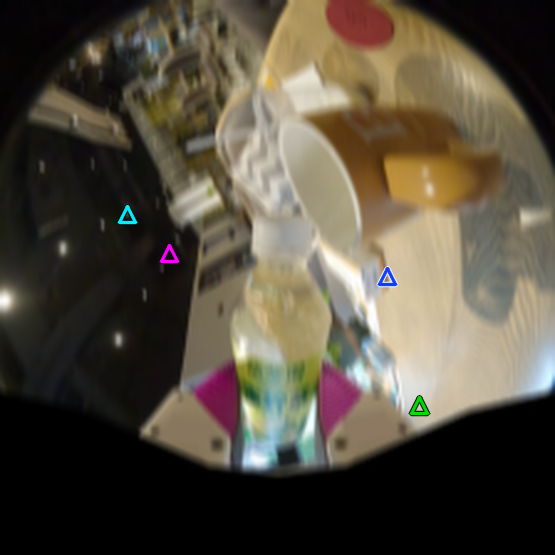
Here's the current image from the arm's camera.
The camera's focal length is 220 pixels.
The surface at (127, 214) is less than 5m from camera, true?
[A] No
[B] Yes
B
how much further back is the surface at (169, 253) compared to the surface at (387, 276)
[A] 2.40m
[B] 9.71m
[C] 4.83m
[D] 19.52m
C
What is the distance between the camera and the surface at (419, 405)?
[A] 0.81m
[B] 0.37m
B
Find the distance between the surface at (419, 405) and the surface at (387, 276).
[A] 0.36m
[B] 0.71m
A
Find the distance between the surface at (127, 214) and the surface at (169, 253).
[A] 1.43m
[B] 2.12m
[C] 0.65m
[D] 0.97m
B
